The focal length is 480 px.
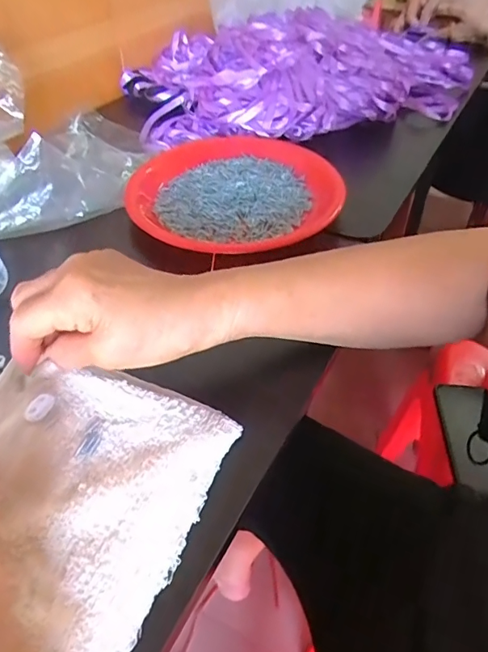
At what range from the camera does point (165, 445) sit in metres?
0.293

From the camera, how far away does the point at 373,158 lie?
69.5cm

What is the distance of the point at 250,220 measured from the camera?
49.1cm

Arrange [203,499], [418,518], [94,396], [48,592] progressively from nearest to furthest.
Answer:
1. [48,592]
2. [203,499]
3. [94,396]
4. [418,518]

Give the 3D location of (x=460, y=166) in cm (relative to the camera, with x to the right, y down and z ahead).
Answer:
(52.9, -38.9, 116.0)

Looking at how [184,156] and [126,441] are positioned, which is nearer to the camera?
[126,441]

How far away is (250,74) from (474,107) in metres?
0.569

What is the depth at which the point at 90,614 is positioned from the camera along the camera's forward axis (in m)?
0.229

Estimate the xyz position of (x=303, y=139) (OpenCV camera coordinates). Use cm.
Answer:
(7.9, -24.9, 63.5)

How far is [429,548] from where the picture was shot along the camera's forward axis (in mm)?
428

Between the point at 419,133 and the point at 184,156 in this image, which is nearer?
the point at 184,156

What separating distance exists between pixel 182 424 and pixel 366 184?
21.70 inches

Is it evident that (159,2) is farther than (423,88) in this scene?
Yes

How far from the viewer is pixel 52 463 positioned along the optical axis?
291mm

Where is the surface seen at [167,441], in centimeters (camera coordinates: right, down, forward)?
(-4.7, 7.1, 29.5)

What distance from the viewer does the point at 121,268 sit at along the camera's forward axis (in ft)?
0.968

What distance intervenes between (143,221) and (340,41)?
16.55 inches

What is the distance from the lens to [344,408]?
1.091 meters

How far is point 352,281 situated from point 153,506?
7.53 inches

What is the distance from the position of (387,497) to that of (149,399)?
286 millimetres

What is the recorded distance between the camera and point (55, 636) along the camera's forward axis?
22.3 cm

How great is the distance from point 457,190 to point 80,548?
4.175 ft

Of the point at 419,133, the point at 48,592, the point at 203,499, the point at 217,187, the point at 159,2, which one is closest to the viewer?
the point at 48,592
